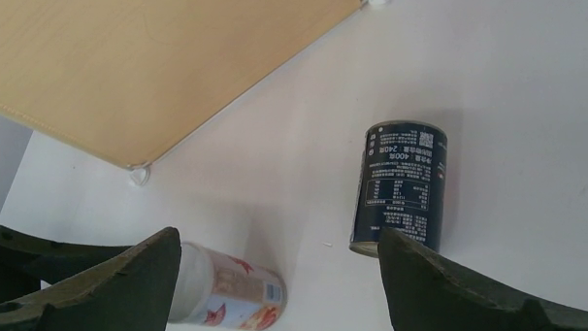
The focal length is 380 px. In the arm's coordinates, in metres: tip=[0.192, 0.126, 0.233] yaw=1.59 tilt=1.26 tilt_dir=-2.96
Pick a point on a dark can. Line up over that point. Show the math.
Dark can: pixel (404, 157)
Where the gripper would land: (393, 283)
Error right in the image ~ 0.031 m
Error up in the image ~ 0.092 m
Image right, in the arm's axes = (cos(yaw), sin(yaw)) = (cos(1.59), sin(1.59)) = (-0.019, 1.000)
Image up, in the arm's axes = (-sin(yaw), cos(yaw)) = (-1.000, -0.019)
Move = error right * image right + error up * image up = 0.031 * (-0.019, 1.000) + 0.092 * (-1.000, -0.019) = (-0.093, 0.029) m
Goal = tip + move = (0.192, 0.126) + (-0.093, 0.029) = (0.099, 0.155) m
Distance to move = sqrt((-0.093)**2 + 0.029**2) = 0.097 m
Already lined up (within 0.02 m)? 0.097 >= 0.02, so no
